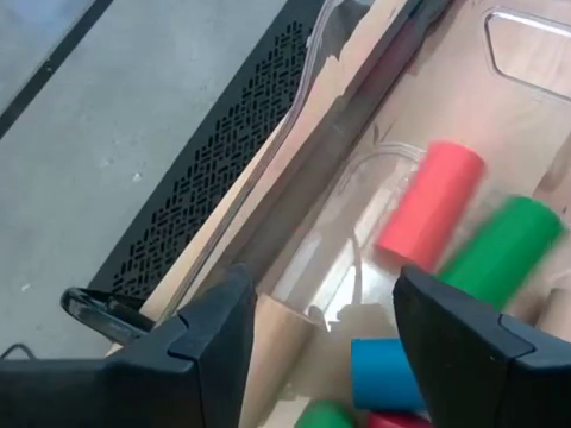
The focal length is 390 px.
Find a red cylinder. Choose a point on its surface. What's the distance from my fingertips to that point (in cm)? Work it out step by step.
Where the fingertips would meet: pixel (323, 285), depth ≈ 11.0 cm
Red cylinder: pixel (418, 231), depth ≈ 19.0 cm
Ahead = object depth - fingertip depth = 19.0 - 11.0 = 8.0 cm
Right of the fingertips ≈ 5.4 cm
Down from the fingertips ≈ -1.2 cm
Total distance = √(ahead² + right² + down²) = √(8.0² + 5.4² + (-1.2)²) = 9.7 cm
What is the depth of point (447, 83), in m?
0.223
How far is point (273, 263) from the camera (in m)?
0.211
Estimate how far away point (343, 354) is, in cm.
18.9
